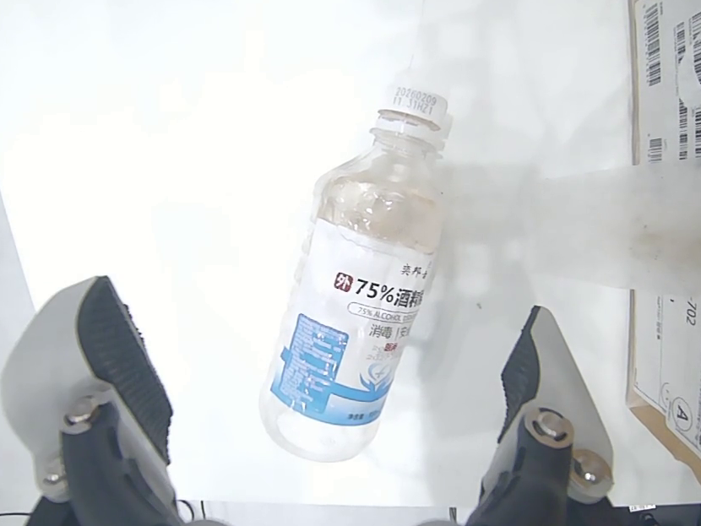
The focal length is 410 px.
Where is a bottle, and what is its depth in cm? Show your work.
Pixel: (364, 273)
Opposite edges: (314, 459), (412, 89)
Span in pixels = sqrt((412 - 314)^2 + (459 - 89)^2) = 383 px
Physical span: about 17.2 cm
Distance from the camera = focal length * physical span / span in pixels = 410 * 17.2 / 383 = 18.4 cm
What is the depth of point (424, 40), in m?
0.20
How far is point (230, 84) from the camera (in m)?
0.22
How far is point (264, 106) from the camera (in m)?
0.22
